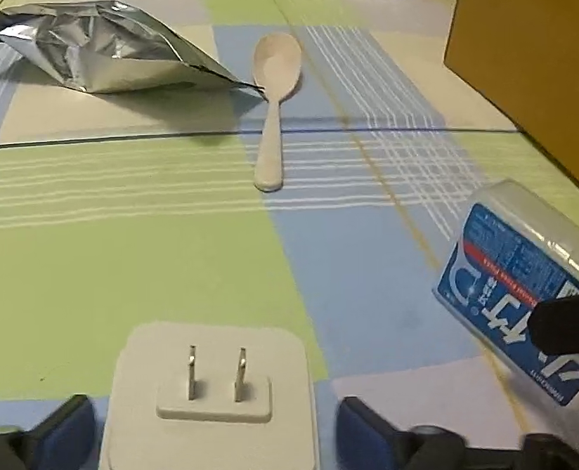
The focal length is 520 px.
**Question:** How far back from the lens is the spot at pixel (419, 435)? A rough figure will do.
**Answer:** roughly 4 inches

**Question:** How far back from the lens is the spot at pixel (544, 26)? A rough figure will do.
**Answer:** roughly 12 inches

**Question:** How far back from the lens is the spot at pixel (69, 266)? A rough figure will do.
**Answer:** roughly 8 inches

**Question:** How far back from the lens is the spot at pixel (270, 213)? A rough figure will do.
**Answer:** roughly 10 inches

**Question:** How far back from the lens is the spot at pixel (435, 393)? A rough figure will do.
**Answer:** roughly 7 inches

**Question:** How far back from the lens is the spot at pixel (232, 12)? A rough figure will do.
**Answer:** roughly 18 inches

